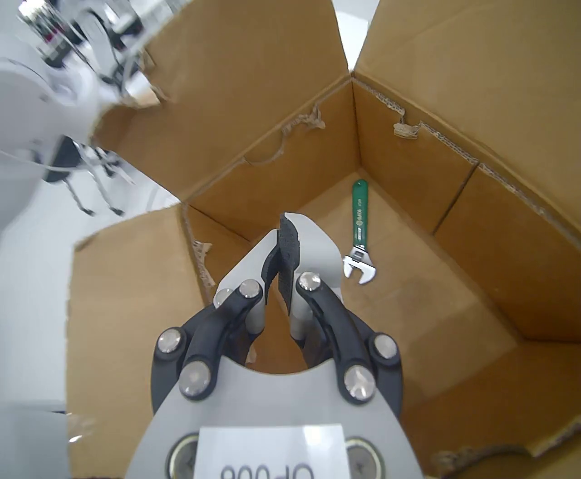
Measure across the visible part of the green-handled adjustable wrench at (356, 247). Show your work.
Actual size ≈ 13.7 cm
Edges: (352, 190), (360, 283)
Size in pixels = sqrt((360 - 352)^2 + (283 - 190)^2) = 93 px
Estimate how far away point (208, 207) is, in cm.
26.9
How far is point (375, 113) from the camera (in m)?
0.21
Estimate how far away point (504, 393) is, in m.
0.15
